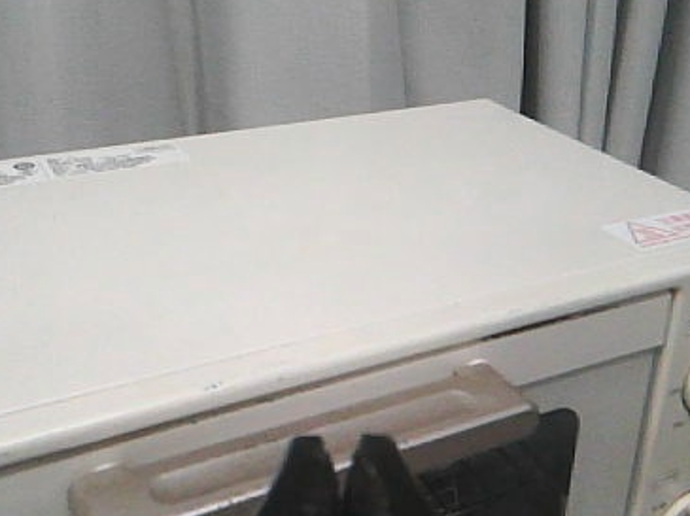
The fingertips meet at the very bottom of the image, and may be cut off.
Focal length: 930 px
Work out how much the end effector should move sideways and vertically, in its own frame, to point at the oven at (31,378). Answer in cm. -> 8.3 to the left, then 5.5 down
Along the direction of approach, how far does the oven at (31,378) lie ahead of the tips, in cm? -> 13.2
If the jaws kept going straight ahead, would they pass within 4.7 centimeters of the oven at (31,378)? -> No
